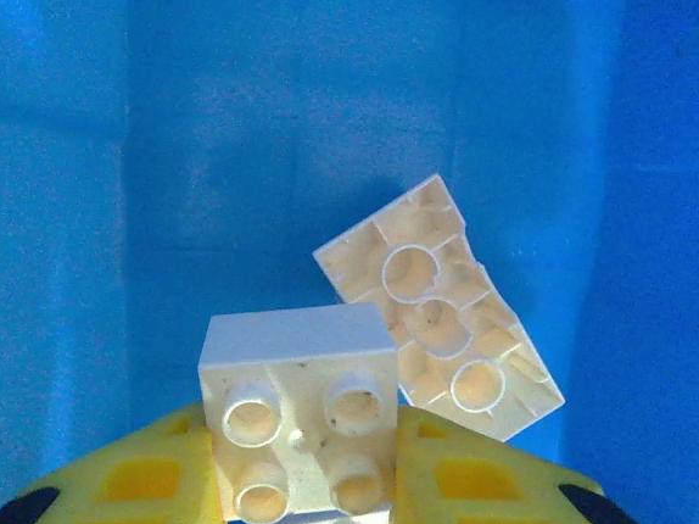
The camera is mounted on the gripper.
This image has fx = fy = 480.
Question: If columns are counted from the image's right edge, is the square held cream brick near (297,400)'s column number minus the upturned cream brick near (437,327)'s positive or negative?
Answer: positive

Question: If an editor dragged the two together until they overlapped, respecting occlusion by depth, which of the upturned cream brick near (437,327) or the square held cream brick near (297,400) would stay fully visible?
Answer: the square held cream brick

Question: If a visual-servo error is the upturned cream brick near (437,327)'s pixel position minus the square held cream brick near (297,400)'s, does the x part of that error point left or right?
Answer: right

